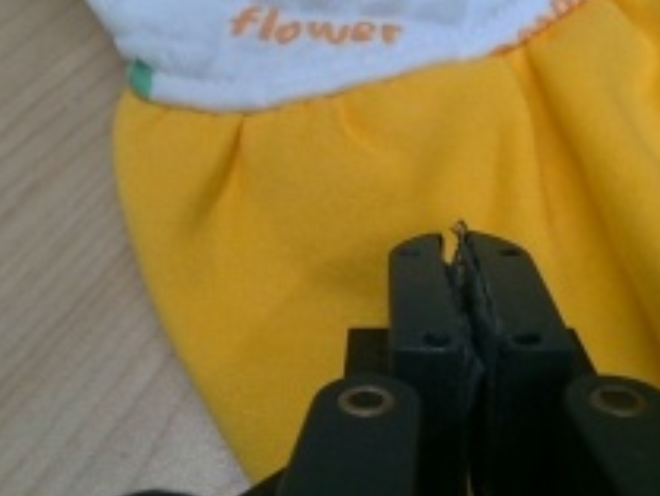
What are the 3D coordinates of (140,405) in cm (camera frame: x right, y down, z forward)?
(-3.1, 2.6, 11.4)

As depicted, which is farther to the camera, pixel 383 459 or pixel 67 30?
pixel 67 30

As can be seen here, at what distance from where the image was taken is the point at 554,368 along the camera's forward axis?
0.236ft

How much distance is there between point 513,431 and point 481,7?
9.0 cm

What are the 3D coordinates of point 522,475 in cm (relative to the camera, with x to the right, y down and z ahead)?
(2.2, 2.6, 7.6)

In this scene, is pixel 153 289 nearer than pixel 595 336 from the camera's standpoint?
No

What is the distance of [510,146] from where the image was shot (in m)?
0.113

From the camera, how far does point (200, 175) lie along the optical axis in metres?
0.126

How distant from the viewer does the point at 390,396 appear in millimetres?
70

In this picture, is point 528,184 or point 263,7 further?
point 263,7

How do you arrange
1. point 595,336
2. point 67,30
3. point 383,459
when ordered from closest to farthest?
point 383,459, point 595,336, point 67,30

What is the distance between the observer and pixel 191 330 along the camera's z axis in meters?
0.117

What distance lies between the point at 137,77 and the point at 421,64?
0.055 metres

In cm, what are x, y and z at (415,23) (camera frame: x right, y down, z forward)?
(1.7, -4.4, 13.3)

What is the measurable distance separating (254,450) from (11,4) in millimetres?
111

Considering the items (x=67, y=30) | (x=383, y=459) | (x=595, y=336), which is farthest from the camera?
(x=67, y=30)

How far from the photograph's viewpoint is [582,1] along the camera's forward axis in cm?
13.5

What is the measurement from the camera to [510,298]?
8.1 cm

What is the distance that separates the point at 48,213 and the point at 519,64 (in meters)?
0.093

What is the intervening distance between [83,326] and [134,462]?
25 mm

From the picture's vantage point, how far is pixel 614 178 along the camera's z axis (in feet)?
0.366

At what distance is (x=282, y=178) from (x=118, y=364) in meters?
0.041

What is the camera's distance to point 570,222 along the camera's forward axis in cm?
10.5
